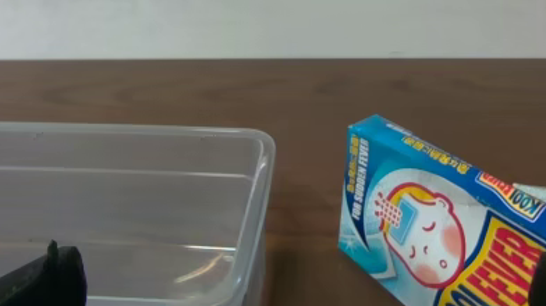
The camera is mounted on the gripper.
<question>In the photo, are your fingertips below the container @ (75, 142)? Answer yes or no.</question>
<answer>Yes</answer>
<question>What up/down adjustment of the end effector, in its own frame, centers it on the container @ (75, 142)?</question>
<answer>Down 2.6 inches</answer>
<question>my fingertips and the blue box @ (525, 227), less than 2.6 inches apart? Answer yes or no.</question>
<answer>No</answer>
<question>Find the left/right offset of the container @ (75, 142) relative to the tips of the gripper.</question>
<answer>Left 6.2 inches</answer>
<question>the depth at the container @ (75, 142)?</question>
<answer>Approximately 11.9 inches</answer>
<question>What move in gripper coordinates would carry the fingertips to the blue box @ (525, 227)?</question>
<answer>Right 3.9 inches, down 2.2 inches, forward 3.7 inches</answer>
